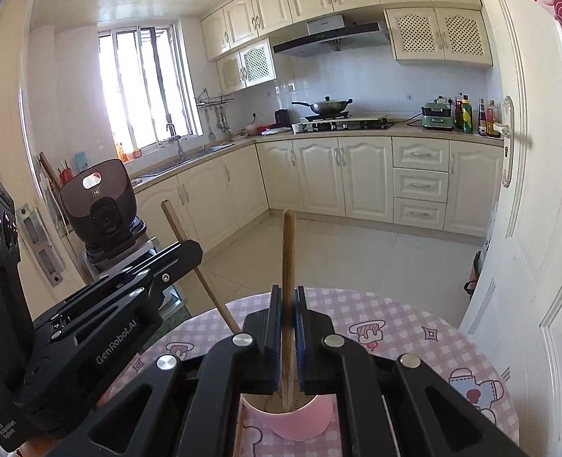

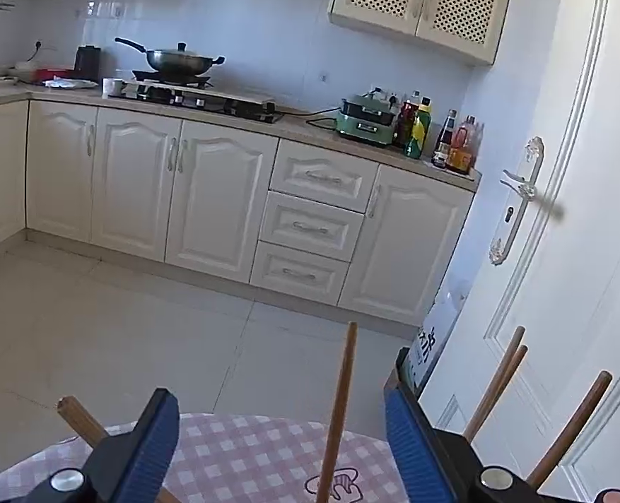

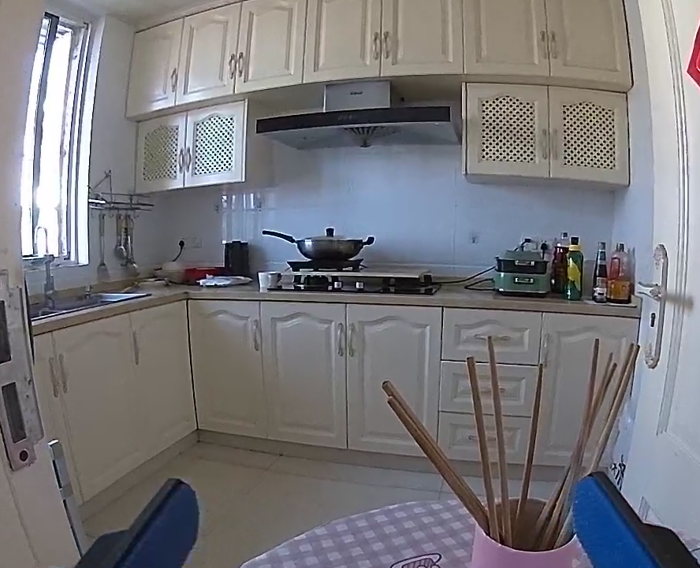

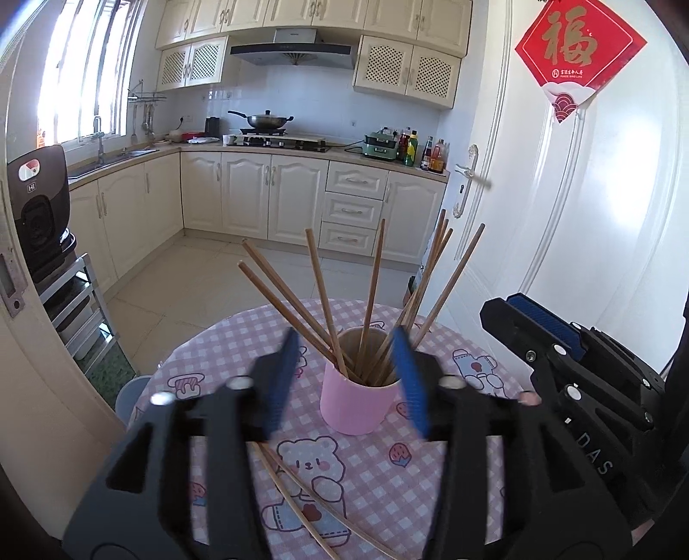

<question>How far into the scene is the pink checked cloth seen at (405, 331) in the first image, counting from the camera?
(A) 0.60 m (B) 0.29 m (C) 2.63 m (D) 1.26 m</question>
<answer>B</answer>
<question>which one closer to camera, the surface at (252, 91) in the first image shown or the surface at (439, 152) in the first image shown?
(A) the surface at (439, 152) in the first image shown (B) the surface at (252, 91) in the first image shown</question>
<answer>A</answer>
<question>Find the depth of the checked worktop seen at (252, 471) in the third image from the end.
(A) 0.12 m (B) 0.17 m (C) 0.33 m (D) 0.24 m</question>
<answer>C</answer>
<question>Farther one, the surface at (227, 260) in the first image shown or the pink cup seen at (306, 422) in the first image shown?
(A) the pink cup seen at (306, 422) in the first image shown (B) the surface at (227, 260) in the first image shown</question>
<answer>B</answer>
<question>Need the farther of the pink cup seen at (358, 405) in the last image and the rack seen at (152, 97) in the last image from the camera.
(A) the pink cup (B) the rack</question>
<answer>B</answer>
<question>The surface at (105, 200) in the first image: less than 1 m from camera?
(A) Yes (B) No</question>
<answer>A</answer>
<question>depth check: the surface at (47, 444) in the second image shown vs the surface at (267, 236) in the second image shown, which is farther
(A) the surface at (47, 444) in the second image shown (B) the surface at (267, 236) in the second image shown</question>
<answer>B</answer>
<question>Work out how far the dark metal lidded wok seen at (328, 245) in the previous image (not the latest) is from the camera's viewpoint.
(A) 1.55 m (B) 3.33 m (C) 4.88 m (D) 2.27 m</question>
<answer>D</answer>
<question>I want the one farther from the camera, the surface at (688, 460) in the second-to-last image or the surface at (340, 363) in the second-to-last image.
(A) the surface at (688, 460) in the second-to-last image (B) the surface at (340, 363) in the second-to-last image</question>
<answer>B</answer>
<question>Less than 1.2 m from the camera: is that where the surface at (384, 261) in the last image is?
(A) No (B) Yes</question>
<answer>A</answer>
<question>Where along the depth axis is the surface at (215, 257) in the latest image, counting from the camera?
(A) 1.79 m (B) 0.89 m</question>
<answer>A</answer>
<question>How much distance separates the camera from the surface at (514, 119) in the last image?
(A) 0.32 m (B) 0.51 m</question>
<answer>B</answer>
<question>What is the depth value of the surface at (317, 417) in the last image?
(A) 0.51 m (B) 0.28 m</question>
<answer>B</answer>
